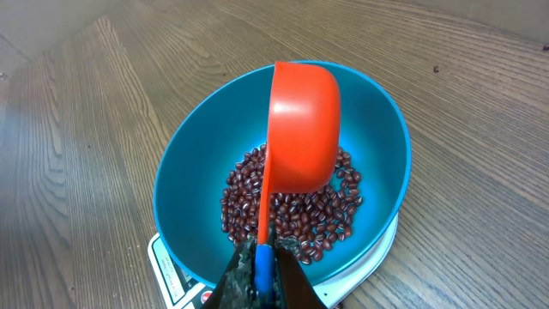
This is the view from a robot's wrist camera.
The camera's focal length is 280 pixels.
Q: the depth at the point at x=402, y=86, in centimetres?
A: 30.3
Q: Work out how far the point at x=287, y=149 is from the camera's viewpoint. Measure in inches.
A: 4.5
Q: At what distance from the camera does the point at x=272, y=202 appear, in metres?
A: 0.221
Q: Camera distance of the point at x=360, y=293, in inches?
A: 8.2
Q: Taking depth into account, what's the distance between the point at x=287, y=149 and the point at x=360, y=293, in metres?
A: 0.154
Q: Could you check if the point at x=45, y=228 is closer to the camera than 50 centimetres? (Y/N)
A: Y
